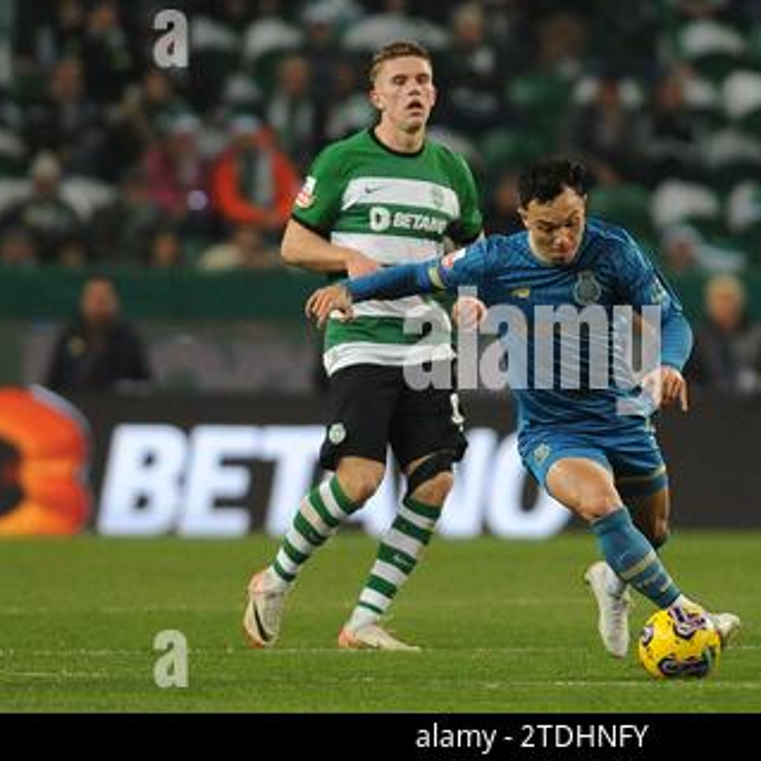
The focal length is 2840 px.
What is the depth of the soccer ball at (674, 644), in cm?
1028.9
